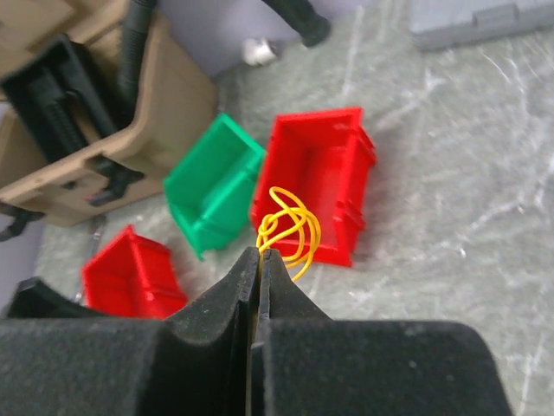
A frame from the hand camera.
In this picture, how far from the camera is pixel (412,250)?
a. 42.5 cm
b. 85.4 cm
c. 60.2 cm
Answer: a
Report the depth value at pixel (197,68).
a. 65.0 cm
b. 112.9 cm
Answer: a
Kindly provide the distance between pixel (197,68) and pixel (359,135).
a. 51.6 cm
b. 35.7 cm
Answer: b
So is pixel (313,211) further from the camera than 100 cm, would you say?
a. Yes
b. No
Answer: b
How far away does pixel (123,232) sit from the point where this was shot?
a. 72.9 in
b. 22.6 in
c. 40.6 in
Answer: b
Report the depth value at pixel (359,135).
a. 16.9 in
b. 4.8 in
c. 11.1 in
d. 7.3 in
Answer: a
